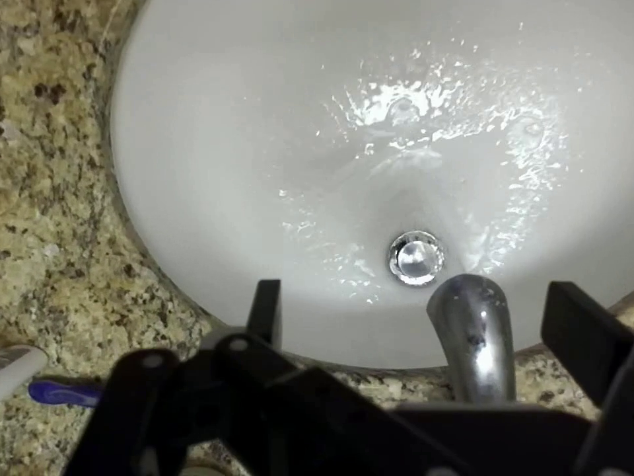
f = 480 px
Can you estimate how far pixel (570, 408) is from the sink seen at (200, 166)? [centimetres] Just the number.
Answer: 29.2
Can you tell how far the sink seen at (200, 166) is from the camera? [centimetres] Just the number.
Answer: 32.7
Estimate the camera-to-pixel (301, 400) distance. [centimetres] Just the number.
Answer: 8.9
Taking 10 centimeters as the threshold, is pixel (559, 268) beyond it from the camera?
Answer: Yes
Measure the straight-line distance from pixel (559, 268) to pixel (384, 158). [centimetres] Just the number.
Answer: 13.4
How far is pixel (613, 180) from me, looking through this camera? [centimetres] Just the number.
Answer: 30.3
